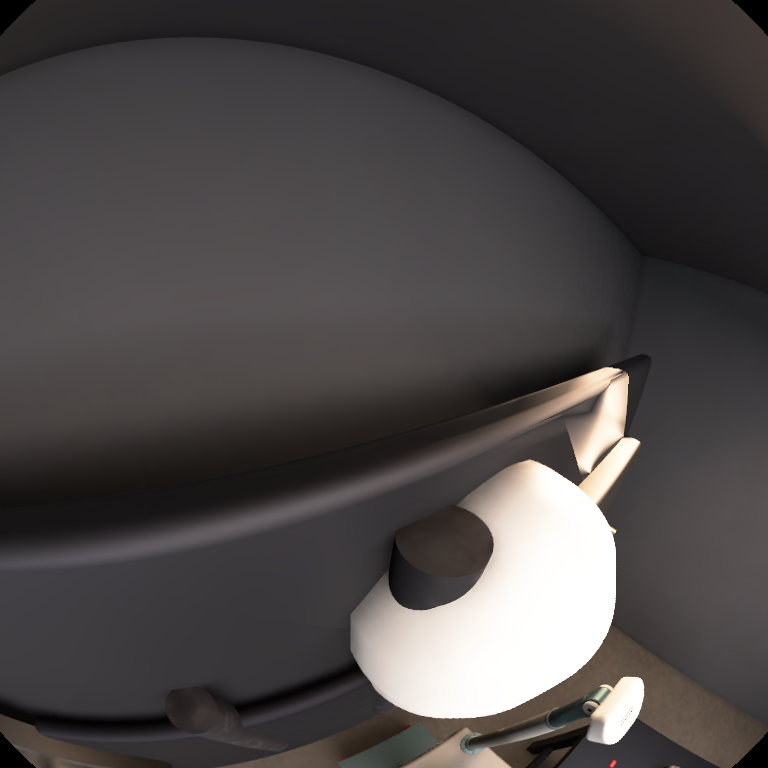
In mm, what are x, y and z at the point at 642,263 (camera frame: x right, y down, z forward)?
(1477, -689, 1259)

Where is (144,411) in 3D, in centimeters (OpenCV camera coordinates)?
(-32.1, 3.7, 33.2)

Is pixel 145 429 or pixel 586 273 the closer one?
pixel 145 429

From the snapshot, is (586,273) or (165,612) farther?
(586,273)

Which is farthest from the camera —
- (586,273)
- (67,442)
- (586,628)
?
(586,273)

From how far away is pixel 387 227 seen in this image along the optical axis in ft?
1.431

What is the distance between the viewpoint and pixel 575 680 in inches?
43.80

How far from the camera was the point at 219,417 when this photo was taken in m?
0.399

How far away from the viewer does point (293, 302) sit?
404 mm

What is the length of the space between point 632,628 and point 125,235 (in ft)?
10.354

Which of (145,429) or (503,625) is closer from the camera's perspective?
(503,625)

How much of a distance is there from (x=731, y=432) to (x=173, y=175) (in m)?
2.266

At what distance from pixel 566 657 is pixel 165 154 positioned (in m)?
0.704

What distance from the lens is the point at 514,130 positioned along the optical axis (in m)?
0.454

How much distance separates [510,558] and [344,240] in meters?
0.437

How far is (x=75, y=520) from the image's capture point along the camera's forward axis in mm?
119

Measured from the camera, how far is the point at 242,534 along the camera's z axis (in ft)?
0.559

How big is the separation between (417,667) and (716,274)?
78.58 inches

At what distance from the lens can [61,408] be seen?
0.835ft

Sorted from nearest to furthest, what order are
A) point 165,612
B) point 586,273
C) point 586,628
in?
1. point 165,612
2. point 586,628
3. point 586,273

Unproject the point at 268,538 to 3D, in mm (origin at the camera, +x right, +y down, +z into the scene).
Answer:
(-77, 103, 182)

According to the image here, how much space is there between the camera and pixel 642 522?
1.382 meters

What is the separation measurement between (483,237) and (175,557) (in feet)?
2.150
